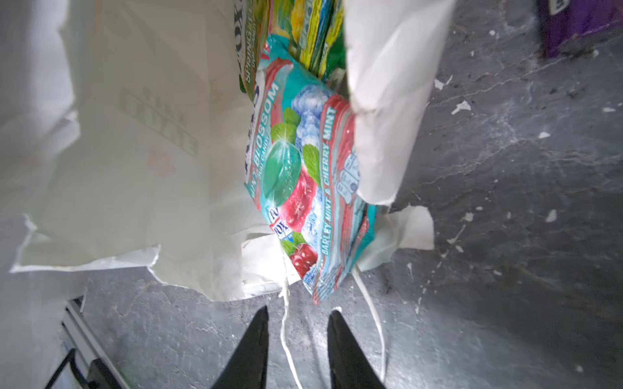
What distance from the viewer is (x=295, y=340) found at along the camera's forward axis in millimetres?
189

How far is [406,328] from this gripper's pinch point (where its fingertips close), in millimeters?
99

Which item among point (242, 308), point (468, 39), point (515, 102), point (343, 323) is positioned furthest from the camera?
point (242, 308)

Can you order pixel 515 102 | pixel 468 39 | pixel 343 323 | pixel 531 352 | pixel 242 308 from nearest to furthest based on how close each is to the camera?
pixel 343 323, pixel 531 352, pixel 515 102, pixel 468 39, pixel 242 308

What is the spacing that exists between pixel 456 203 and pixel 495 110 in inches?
2.48

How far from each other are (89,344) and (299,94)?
561 millimetres

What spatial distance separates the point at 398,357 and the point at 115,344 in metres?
0.429

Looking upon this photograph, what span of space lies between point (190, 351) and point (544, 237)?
33.2 cm

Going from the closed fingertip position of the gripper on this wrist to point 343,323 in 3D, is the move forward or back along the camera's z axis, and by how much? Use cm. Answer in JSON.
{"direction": "back", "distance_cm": 1.7}

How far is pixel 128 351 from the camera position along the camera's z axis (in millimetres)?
323

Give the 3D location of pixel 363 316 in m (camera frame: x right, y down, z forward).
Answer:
(0.050, 0.086, 0.164)

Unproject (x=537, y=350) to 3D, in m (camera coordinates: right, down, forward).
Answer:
(0.129, 0.078, 0.117)

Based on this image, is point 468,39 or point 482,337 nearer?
point 482,337

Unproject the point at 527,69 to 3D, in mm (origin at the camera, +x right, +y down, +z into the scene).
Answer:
(147, -75, 139)

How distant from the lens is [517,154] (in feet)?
0.441

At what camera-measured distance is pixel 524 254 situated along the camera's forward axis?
0.125 meters

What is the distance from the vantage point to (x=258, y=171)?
0.137 meters

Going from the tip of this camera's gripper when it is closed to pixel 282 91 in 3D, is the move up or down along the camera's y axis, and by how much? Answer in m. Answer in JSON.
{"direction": "up", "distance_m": 0.101}

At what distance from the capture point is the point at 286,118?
0.374 feet

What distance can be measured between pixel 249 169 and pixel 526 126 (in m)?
0.176

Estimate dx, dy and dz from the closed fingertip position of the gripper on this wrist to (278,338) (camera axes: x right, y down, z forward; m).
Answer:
(-0.016, 0.072, 0.104)

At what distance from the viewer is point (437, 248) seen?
5.81 inches

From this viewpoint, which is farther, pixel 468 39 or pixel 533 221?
pixel 468 39

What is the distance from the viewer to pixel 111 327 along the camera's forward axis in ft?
1.198

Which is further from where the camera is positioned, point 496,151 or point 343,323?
point 496,151

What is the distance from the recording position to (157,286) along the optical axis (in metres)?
0.314

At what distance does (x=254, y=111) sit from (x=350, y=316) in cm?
15.6
